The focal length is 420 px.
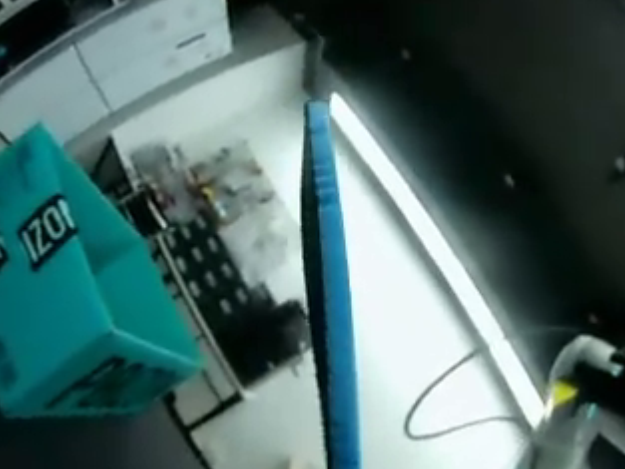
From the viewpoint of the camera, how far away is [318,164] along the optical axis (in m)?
0.10

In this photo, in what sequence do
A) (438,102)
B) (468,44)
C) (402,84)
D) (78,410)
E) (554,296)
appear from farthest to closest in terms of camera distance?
(402,84) → (438,102) → (554,296) → (468,44) → (78,410)

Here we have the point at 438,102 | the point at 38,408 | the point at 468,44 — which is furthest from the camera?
the point at 438,102

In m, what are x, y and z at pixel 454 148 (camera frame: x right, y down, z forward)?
(1.160, -0.763, 3.382)

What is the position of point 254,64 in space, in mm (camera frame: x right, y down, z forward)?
(-521, -1513, 3493)

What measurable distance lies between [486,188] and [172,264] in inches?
97.69

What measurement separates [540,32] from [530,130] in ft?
2.39

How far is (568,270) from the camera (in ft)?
8.93

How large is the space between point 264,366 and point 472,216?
1987 millimetres

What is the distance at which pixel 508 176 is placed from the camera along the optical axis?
2952 millimetres

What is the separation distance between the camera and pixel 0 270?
34.4 centimetres

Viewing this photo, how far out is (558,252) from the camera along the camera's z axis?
2761 mm

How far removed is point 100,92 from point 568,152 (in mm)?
3311

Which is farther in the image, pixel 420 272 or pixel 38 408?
pixel 420 272

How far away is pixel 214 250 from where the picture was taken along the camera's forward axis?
2970mm

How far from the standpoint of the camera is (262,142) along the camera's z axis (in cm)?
379.9

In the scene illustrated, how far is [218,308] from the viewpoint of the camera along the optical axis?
2.80 meters

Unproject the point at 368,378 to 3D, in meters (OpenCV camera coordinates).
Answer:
(0.411, 1.057, 2.969)

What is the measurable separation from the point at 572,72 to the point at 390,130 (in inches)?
67.82

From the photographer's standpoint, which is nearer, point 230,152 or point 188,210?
point 188,210

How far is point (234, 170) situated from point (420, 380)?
2.34m

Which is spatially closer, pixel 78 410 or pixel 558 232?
pixel 78 410

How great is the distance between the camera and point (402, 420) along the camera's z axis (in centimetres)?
285.6
